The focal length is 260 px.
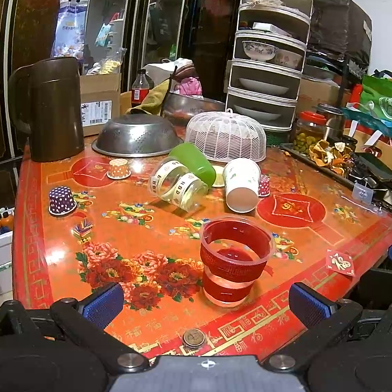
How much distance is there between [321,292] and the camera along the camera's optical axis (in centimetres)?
27.9

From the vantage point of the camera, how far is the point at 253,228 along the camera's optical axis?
26.1cm

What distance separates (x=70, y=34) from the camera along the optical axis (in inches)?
33.42

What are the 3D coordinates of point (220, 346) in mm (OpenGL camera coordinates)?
(22, -141, -212)

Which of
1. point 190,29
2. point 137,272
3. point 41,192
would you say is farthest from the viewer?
point 190,29

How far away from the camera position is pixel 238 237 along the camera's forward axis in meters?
0.268

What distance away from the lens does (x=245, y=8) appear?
61.2cm

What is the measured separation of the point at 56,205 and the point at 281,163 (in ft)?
1.803

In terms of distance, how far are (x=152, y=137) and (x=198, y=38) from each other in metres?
0.987

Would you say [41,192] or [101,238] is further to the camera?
[41,192]

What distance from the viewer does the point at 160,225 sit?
0.369m

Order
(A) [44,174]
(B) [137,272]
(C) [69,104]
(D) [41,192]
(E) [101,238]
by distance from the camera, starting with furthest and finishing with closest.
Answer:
(C) [69,104]
(A) [44,174]
(D) [41,192]
(E) [101,238]
(B) [137,272]

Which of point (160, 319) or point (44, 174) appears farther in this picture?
point (44, 174)

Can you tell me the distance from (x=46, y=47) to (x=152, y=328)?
1.163 metres

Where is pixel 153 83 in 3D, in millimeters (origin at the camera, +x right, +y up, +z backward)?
(-151, 400, -834)

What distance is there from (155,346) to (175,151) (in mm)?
333

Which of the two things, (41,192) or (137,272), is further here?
(41,192)

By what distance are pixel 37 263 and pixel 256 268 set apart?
0.265 metres

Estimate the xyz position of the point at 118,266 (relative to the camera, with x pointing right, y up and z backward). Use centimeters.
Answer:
(-9.3, -8.3, -29.0)

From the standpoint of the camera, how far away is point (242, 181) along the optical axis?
0.394 meters

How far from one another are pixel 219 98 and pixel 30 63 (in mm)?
1116

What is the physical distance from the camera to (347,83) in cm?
99.4

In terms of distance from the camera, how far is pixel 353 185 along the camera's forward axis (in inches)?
22.03
